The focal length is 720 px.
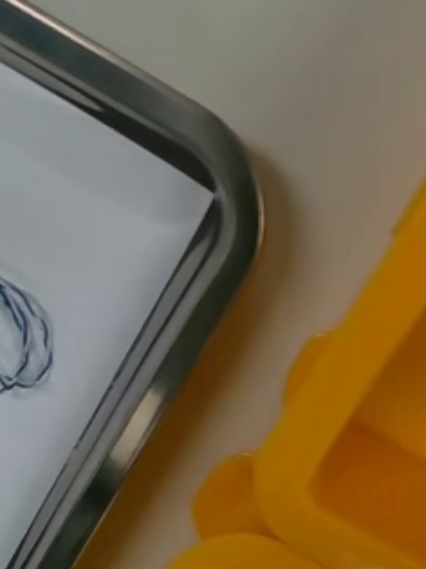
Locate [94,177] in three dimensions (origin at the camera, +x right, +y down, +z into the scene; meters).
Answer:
(-0.042, -0.038, 0.255)

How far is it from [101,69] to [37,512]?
176 millimetres

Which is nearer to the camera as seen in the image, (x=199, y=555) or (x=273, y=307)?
(x=199, y=555)

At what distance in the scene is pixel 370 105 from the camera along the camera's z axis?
23.8cm

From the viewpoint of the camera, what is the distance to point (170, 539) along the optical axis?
0.943 ft

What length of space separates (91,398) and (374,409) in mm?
107

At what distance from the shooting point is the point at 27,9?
0.233 metres

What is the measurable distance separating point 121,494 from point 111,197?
0.117 meters

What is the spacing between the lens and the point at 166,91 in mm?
219

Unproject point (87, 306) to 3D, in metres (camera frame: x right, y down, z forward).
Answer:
(-0.046, 0.008, 0.267)

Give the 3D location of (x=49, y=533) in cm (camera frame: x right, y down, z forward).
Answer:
(-6.2, 9.4, 27.3)

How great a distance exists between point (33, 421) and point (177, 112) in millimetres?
137

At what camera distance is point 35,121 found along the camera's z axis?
0.253m

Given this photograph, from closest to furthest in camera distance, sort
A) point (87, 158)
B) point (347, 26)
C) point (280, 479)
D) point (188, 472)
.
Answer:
point (280, 479)
point (347, 26)
point (87, 158)
point (188, 472)

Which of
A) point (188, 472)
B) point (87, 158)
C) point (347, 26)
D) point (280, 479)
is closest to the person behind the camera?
point (280, 479)

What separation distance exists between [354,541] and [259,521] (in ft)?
0.096

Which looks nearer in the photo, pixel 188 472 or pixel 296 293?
pixel 296 293

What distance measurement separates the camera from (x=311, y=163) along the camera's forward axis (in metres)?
0.245

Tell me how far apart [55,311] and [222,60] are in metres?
0.110

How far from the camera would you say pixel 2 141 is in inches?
10.09

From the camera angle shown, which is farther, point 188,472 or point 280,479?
point 188,472

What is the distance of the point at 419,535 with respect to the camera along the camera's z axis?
0.217 m

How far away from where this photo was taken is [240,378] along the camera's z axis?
0.267 m
